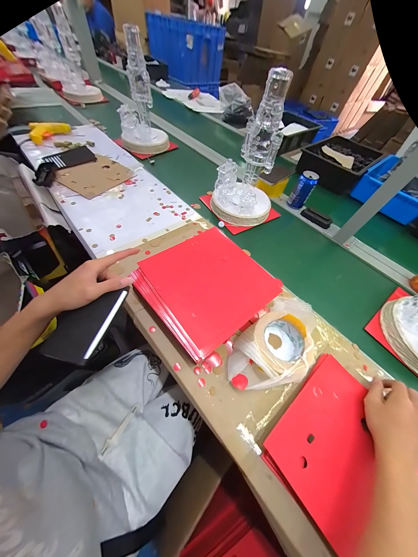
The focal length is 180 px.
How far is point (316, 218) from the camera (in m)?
0.633
